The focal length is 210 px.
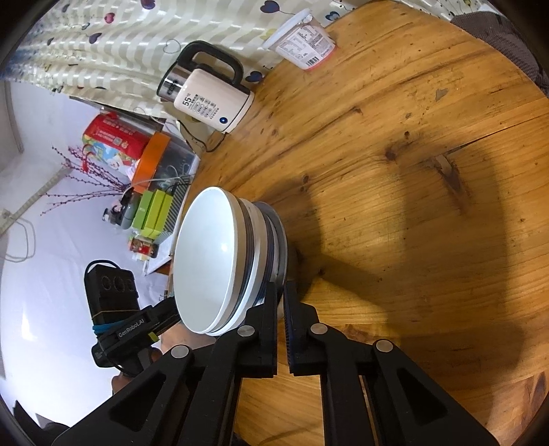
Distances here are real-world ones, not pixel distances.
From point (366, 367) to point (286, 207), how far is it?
0.577 ft

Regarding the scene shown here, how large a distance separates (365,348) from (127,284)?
0.942 ft

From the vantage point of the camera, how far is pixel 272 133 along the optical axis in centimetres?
30.1

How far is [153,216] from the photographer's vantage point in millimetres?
669

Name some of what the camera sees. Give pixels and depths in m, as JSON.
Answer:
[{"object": "amber wooden table", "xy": [411, 171], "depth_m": 0.119}, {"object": "cream kettle", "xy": [213, 100], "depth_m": 0.425}]

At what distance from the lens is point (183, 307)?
164 mm

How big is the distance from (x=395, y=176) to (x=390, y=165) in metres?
0.01

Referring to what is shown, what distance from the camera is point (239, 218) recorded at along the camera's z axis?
13.0 centimetres

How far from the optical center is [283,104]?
0.31 m

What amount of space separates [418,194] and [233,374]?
0.456 ft

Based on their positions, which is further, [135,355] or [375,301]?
[135,355]

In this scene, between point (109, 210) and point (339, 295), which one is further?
point (109, 210)

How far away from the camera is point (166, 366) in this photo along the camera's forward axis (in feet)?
0.18

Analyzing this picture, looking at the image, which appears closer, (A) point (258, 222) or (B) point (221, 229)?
(A) point (258, 222)

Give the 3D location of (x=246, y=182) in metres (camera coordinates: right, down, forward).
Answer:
(-0.042, -0.077, 0.313)

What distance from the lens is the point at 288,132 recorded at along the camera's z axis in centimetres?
26.5

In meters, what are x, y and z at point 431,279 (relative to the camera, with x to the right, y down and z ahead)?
(0.088, 0.026, 0.092)

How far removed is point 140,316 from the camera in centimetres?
15.1
